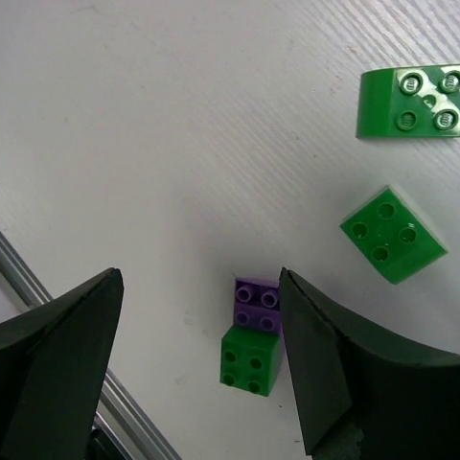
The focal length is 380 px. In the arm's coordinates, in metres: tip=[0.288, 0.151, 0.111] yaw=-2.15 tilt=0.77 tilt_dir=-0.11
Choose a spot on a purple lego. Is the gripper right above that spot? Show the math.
Purple lego: at (258, 305)
Where the gripper would land: (267, 231)
Error right in the picture ≈ 0.000 m
Error up in the picture ≈ -0.043 m
Picture right, in the arm's axes = (cos(yaw), sin(yaw)) = (cos(-2.15), sin(-2.15)) = (-0.547, -0.837)
Picture up, in the arm's axes = (-sin(yaw), cos(yaw)) = (0.837, -0.547)
Move = error right × picture right + error up × picture up = 0.000 × (-0.547, -0.837) + (-0.043) × (0.837, -0.547) = (-0.036, 0.024) m
Goal = tip + move = (0.288, 0.151) + (-0.036, 0.024) = (0.252, 0.175) m
Distance to move = √((-0.036)² + 0.024²) = 0.043 m
Lined up (within 0.02 m)? 0.043 ≥ 0.02, so no
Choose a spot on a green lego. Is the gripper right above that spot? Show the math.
Green lego: at (251, 358)
Where the gripper would land: (267, 231)
Error right in the picture ≈ 0.003 m
Error up in the picture ≈ -0.069 m
Picture right, in the arm's axes = (cos(yaw), sin(yaw)) = (cos(-2.15), sin(-2.15)) = (-0.547, -0.837)
Picture up, in the arm's axes = (-sin(yaw), cos(yaw)) = (0.837, -0.547)
Move = error right × picture right + error up × picture up = 0.003 × (-0.547, -0.837) + (-0.069) × (0.837, -0.547) = (-0.059, 0.035) m
Goal = tip + move = (0.288, 0.151) + (-0.059, 0.035) = (0.229, 0.186) m
Distance to move = √((-0.059)² + 0.035²) = 0.069 m
Lined up (within 0.02 m)? 0.069 ≥ 0.02, so no
